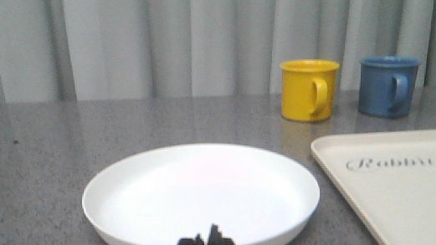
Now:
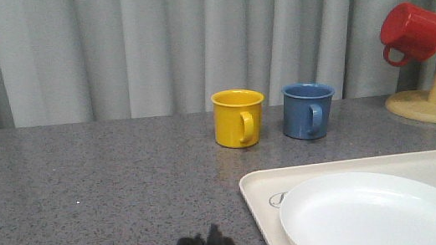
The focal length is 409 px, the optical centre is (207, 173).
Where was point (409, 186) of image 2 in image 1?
out of view
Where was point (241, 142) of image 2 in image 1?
[311, 114]
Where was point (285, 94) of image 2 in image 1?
[364, 64]
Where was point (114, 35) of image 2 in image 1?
[180, 8]
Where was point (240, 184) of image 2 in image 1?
[312, 147]
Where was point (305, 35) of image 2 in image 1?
[385, 13]
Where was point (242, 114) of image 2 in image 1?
[314, 80]
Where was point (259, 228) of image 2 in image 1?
[338, 186]
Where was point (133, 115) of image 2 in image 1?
[194, 94]
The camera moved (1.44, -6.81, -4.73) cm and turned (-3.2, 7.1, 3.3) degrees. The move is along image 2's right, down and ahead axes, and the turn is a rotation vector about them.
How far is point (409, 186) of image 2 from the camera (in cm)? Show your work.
Same point in image 1: out of view, so can't triangulate
Depth ≈ 44.7 cm
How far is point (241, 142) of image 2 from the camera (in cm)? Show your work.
Same point in image 1: (311, 114)
Lens distortion: small
Without the rotation = (311, 114) rotated by (3.2, -7.1, -3.3) degrees = (255, 88)
Parallax in y = 88 − 142 = -54 px
Pixels from centre = 88 − 173 = -85 px
Depth = (focal length × move down − pixels from centre × move ahead) ÷ parallax = (409 × (-6.81) − (-85) × (-4.73)) ÷ (-54) = (-2785.29 − 402.05) ÷ (-54) = -3187.34 ÷ (-54) = 59.0 cm
